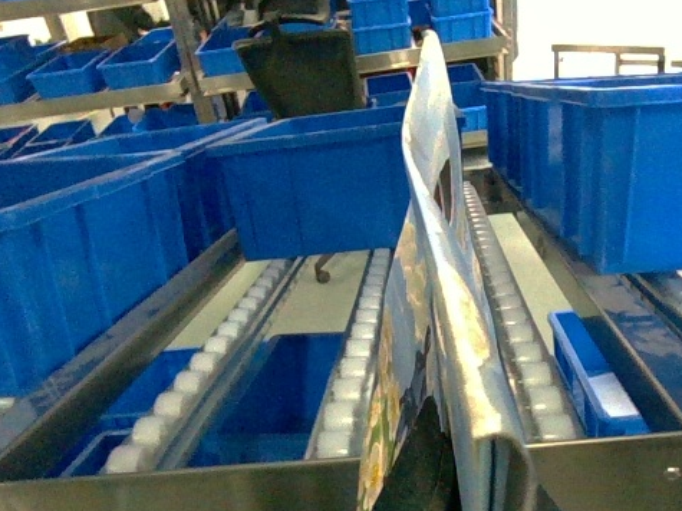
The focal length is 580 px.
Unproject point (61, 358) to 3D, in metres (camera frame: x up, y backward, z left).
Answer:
(-0.095, -0.543, 0.254)

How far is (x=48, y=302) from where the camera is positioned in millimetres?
529

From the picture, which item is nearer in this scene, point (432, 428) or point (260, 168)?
point (432, 428)

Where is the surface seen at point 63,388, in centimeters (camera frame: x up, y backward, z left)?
(-11.4, -50.6, 23.5)

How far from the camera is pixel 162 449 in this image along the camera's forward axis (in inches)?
17.40

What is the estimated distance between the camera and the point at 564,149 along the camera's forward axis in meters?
0.59

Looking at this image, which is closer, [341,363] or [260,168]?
[341,363]

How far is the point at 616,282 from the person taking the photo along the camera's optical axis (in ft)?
1.74

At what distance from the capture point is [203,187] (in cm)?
86.5

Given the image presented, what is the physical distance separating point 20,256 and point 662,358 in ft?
1.70

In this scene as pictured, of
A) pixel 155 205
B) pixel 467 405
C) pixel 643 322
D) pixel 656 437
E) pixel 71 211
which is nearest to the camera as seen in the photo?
pixel 467 405

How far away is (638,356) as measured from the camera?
0.40m

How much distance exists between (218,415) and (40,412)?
0.14 meters

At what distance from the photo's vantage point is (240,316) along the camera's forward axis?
26.54 inches

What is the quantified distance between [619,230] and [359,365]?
272 mm

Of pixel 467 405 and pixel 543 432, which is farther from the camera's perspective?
pixel 543 432

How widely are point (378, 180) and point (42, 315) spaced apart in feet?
1.40

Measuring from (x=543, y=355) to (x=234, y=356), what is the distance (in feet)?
1.02

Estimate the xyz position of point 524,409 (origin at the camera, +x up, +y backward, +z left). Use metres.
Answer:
(-0.116, -0.411, -0.137)

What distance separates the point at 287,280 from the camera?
80.8 centimetres

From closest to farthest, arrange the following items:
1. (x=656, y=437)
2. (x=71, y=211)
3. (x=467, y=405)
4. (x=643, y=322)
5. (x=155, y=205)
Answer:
(x=467, y=405)
(x=656, y=437)
(x=643, y=322)
(x=71, y=211)
(x=155, y=205)

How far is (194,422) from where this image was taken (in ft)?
1.61

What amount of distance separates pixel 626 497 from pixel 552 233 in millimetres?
440
